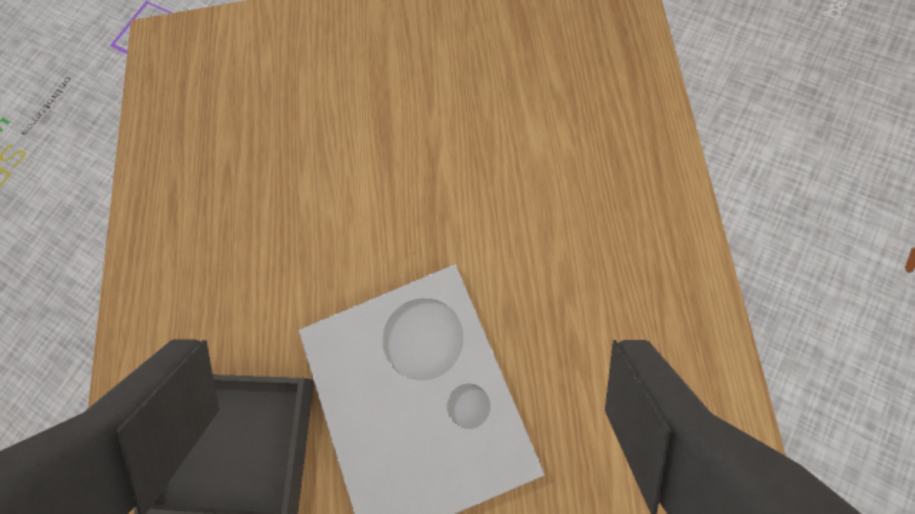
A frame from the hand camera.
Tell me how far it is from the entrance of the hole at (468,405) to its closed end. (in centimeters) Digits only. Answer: 0.8
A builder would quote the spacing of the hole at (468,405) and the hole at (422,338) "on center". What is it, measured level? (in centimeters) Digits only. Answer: 5.1
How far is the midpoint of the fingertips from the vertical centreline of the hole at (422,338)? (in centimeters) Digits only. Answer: 5.1
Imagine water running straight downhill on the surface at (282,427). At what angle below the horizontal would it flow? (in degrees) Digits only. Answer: 0
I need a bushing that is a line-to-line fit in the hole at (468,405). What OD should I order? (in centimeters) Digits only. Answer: 2.7
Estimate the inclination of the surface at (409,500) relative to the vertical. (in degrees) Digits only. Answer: 90
